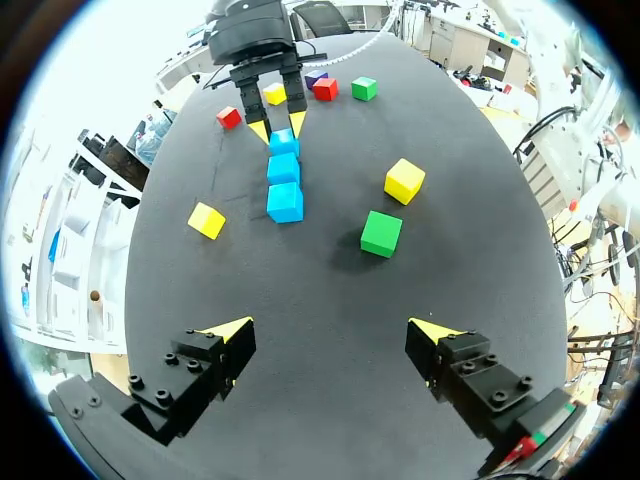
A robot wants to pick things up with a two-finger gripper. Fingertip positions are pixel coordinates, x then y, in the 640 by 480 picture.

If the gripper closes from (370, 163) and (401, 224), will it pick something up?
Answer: No

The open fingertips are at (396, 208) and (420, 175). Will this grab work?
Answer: Yes

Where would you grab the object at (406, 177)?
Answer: [[383, 173], [423, 201]]

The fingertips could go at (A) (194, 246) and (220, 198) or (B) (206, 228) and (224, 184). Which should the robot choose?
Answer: A

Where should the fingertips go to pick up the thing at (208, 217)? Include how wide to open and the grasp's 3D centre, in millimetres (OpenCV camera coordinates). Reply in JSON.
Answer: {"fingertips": [[201, 244], [224, 205]], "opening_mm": 55, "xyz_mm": [-143, -24, 229]}

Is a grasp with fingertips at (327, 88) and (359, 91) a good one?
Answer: No

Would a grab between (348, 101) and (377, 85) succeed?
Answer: Yes

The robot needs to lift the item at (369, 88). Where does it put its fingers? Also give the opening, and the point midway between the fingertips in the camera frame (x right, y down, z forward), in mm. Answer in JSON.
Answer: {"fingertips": [[348, 88], [381, 97]], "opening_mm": 60, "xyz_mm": [57, -249, 277]}

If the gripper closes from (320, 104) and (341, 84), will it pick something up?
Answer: Yes

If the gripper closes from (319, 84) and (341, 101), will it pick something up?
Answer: No

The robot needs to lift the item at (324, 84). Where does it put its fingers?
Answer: [[312, 103], [339, 84]]

